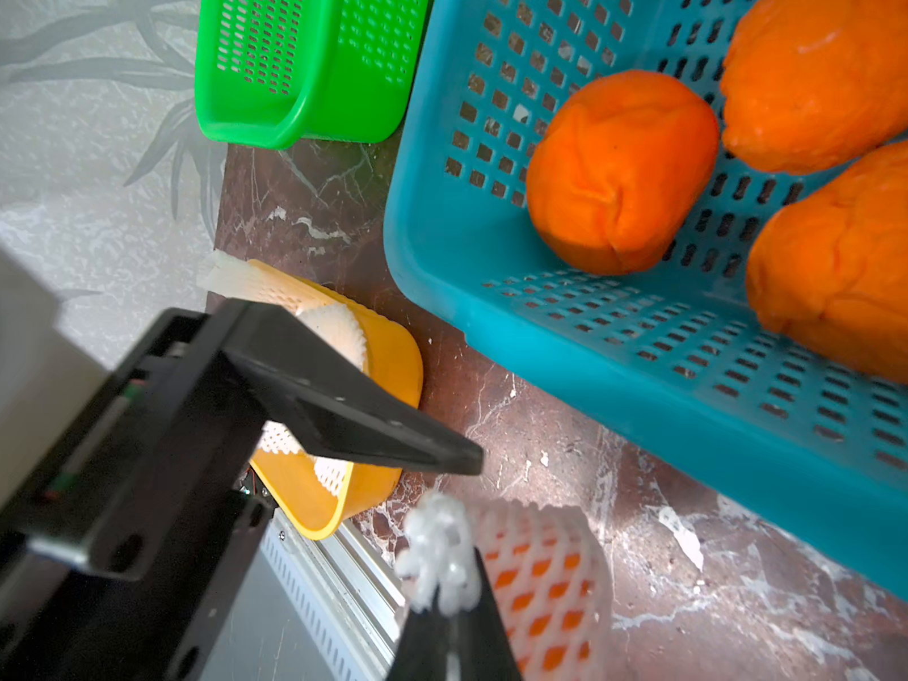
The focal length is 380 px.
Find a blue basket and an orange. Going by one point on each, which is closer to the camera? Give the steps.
Blue basket: at (868, 462), depth ≈ 7.9 cm
Orange: at (622, 164), depth ≈ 13.5 cm
Compare the depths: 7.9 < 13.5
Closer: blue basket
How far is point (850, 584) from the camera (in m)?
0.145
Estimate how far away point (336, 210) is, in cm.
38.6
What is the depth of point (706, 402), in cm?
9.1
